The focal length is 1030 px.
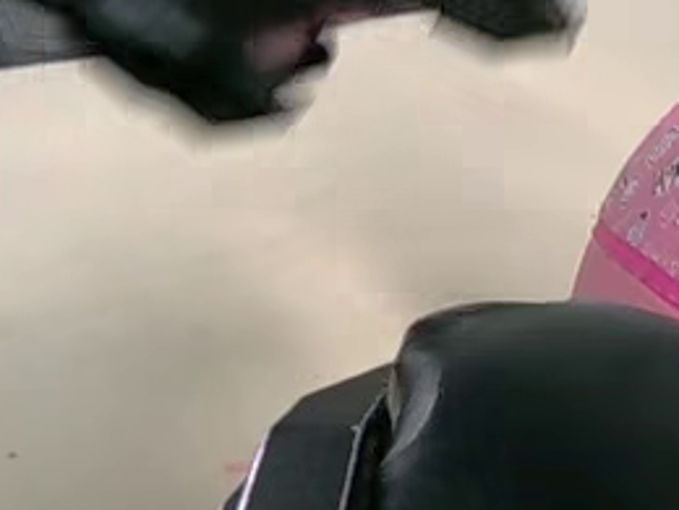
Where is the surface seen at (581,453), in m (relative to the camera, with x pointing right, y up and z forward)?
(0.016, -0.013, 0.067)

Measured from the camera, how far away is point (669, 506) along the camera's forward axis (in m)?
0.064

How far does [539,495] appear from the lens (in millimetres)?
65

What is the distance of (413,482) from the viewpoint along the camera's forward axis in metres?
0.067

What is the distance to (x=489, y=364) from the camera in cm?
7.4

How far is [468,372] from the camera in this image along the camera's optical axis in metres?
0.073

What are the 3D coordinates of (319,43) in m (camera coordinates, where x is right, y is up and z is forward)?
(-0.004, 0.060, 0.299)

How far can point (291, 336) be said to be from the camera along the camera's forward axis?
43.8cm

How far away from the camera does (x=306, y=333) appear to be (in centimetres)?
43.7

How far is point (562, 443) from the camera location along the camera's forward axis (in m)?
0.068

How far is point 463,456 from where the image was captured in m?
0.068
